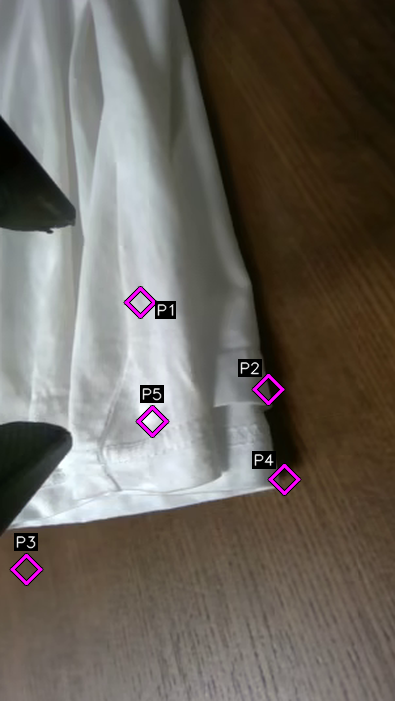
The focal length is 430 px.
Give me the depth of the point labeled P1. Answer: 6.5 inches
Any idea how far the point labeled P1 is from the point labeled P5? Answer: 1.8 inches
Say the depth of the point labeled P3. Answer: 7.8 inches
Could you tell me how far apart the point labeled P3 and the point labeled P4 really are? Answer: 5.2 inches
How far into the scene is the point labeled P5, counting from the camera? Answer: 6.0 inches
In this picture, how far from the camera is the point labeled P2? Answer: 5.8 inches
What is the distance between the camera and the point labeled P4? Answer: 5.6 inches
